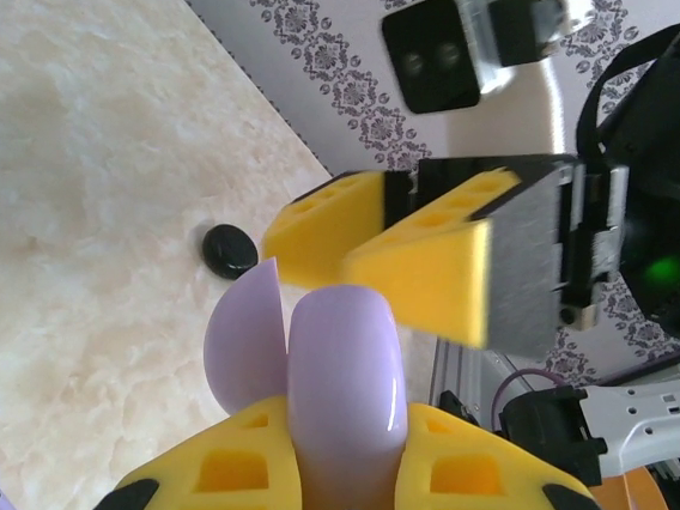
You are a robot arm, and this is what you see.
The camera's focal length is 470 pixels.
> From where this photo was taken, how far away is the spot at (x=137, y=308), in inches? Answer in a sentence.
In this image, the depth of the spot at (x=137, y=308) is roughly 12.1 in.
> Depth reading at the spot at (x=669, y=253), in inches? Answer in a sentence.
The z-distance from the camera to the spot at (x=669, y=253) is 9.2 in.
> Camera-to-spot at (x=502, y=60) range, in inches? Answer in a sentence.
The distance between the lens and the spot at (x=502, y=60) is 6.6 in.
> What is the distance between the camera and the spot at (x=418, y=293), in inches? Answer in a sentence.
From the lens, the spot at (x=418, y=293) is about 4.8 in away.
